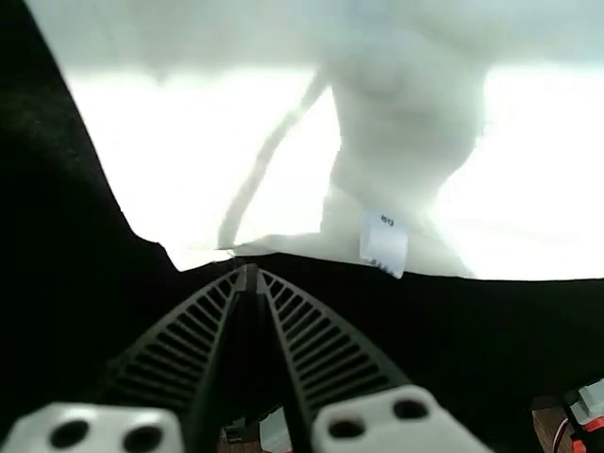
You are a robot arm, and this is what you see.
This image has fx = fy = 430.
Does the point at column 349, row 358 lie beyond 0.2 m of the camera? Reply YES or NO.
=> NO
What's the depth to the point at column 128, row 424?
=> 7 cm
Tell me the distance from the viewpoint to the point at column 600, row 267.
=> 18 cm
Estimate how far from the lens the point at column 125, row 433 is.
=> 7 cm
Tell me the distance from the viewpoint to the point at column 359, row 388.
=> 8 cm
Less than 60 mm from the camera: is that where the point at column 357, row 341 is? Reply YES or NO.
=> NO
